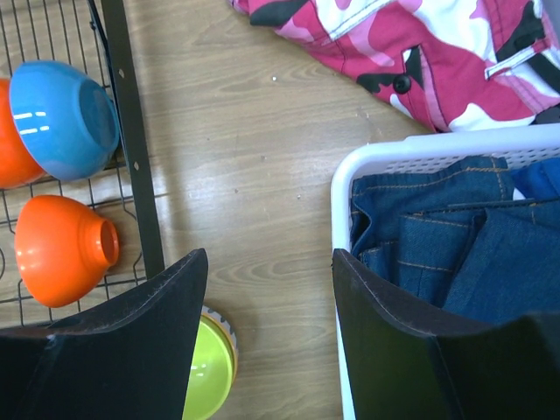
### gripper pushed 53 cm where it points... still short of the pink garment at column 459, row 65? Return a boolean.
False

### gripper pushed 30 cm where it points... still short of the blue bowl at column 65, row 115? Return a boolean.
False

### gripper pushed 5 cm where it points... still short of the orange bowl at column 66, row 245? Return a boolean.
True

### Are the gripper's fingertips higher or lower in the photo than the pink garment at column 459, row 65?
The gripper's fingertips are lower in the photo.

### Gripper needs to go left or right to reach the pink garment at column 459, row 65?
It's right for the pink garment at column 459, row 65.

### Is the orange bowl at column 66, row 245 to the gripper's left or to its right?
It's left for the orange bowl at column 66, row 245.

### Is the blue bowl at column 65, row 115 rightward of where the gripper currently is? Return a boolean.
False

